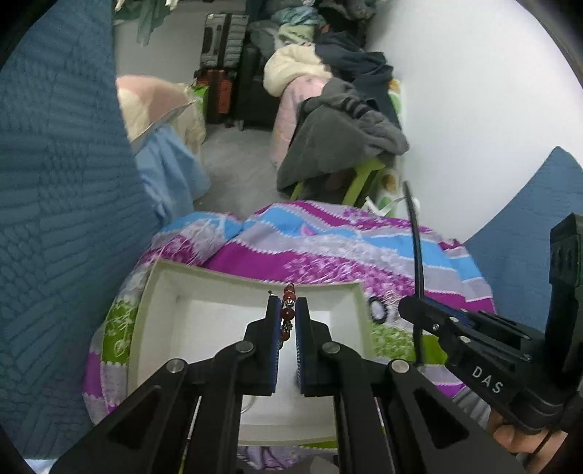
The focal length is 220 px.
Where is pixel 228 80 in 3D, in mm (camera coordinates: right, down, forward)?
(-378, -1062, 1139)

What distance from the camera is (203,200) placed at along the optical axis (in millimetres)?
982

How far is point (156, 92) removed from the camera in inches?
10.62

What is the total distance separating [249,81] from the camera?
1103mm

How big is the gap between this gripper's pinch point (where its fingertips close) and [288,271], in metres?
0.225

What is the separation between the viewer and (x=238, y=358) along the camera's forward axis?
0.071 m

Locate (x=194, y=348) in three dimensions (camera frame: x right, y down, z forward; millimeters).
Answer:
(-127, 142, 266)

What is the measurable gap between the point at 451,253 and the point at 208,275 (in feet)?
1.840

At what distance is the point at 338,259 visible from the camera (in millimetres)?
392

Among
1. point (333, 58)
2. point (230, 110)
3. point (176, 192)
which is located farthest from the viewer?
point (230, 110)

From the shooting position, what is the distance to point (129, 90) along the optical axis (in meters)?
0.224

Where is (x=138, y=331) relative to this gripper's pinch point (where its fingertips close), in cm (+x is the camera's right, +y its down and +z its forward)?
(-14.6, 5.1, 4.3)

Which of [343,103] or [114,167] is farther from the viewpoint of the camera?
[343,103]

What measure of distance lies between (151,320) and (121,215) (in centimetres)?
12.8

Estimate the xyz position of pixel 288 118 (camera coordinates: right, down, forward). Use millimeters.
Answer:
(7, -608, 962)

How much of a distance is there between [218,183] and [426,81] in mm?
1101

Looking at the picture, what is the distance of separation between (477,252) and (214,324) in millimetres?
642

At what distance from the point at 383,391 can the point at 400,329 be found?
35.7cm

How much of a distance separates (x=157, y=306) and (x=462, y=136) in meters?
0.906

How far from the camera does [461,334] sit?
0.301 feet

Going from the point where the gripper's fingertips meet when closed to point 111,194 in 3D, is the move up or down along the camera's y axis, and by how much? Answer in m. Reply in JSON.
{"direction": "up", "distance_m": 0.089}

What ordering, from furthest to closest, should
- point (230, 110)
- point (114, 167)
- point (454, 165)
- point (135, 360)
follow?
point (230, 110) > point (454, 165) > point (114, 167) > point (135, 360)

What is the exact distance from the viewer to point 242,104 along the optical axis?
125.0 centimetres

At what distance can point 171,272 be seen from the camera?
23.6 centimetres

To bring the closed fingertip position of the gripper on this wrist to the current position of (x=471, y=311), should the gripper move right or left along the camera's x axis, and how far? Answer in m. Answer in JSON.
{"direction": "right", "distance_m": 0.146}

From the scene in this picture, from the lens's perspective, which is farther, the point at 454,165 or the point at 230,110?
the point at 230,110

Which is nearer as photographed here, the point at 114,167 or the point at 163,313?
the point at 114,167
